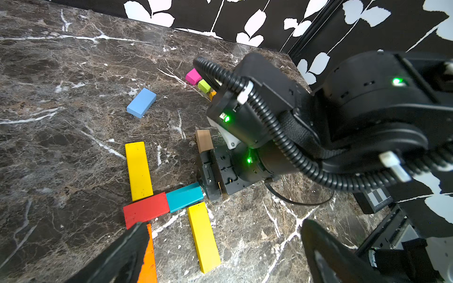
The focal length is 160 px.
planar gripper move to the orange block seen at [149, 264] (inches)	4 left and 6 down
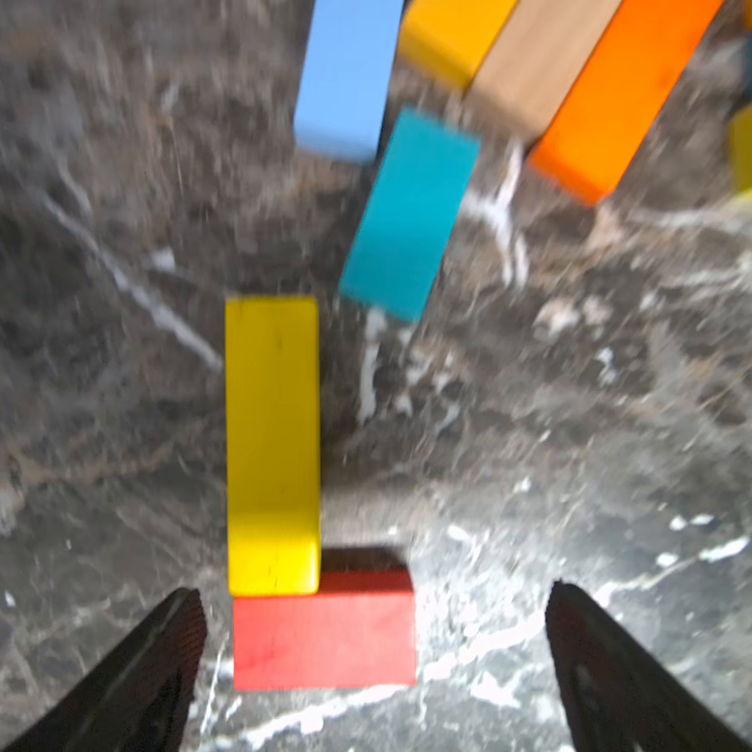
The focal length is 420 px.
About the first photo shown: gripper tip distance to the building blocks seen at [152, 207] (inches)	7
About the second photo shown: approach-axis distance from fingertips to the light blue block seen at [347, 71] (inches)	4
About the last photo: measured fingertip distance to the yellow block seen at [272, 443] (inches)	2
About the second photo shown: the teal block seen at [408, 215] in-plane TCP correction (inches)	1 right and 3 up
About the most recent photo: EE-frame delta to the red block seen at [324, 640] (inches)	1 left, 2 down and 1 forward
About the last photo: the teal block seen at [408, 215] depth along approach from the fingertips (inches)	3
